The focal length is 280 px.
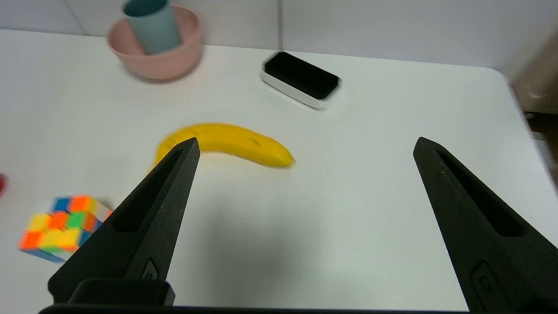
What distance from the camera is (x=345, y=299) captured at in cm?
29.7

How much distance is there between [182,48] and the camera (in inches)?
17.41

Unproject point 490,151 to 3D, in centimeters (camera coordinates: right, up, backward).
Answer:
(30.3, 1.0, -40.6)

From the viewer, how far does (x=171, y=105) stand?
0.47 m

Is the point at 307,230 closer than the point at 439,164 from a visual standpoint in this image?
No

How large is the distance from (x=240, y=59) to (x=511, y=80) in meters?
0.51

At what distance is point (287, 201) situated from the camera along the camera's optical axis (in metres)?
0.36

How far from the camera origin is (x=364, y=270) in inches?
12.36

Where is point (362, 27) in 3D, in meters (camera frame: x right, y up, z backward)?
(0.139, 0.224, -0.481)

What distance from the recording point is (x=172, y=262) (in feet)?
1.05

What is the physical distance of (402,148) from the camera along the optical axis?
1.346 feet

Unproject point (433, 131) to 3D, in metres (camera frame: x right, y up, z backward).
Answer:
(0.232, 0.041, -0.427)

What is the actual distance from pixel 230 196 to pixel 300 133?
0.14 metres

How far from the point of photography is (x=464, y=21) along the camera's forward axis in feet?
1.48

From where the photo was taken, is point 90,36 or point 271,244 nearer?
point 271,244

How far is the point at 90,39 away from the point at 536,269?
73.6 centimetres

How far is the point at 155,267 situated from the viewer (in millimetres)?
78

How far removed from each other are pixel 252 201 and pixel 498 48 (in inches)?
19.26

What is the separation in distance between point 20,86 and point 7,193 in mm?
242

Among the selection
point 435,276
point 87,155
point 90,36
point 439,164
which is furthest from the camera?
point 90,36

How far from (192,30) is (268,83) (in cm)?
16.5

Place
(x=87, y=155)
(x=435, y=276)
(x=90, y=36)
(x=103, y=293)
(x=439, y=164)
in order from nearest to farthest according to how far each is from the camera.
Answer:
(x=103, y=293), (x=439, y=164), (x=435, y=276), (x=87, y=155), (x=90, y=36)
